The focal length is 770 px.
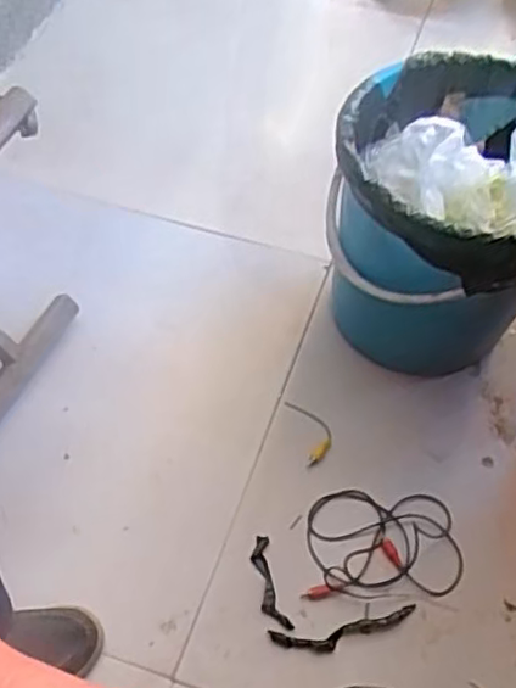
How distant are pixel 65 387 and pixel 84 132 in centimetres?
55.4

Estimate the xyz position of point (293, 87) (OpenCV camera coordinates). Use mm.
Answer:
(51, -408, 1392)

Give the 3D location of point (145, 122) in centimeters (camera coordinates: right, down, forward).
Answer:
(-19.3, -35.6, 136.2)

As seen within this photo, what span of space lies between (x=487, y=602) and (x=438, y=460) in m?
0.167

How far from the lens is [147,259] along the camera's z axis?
1.046m

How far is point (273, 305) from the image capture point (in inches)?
39.04

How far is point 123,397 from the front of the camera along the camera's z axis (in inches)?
35.46

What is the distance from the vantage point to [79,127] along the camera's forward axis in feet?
4.271

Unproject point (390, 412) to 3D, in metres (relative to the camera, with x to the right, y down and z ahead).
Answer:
(0.153, 0.085, 0.924)

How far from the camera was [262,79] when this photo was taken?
4.558 feet

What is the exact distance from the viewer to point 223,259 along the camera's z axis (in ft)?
3.430

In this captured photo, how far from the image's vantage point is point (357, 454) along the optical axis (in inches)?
34.45

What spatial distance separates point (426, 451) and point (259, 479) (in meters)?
0.192

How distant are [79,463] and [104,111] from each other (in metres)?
0.706

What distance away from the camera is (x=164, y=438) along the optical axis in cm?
87.2

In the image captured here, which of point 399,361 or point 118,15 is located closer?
point 399,361

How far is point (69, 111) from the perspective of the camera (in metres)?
1.288

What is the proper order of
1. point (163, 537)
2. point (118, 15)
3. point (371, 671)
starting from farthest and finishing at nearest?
1. point (118, 15)
2. point (163, 537)
3. point (371, 671)

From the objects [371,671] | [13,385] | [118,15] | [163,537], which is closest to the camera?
[371,671]

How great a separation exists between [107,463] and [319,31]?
0.860 m

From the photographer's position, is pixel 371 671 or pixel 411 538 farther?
pixel 411 538

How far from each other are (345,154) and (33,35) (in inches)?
28.25
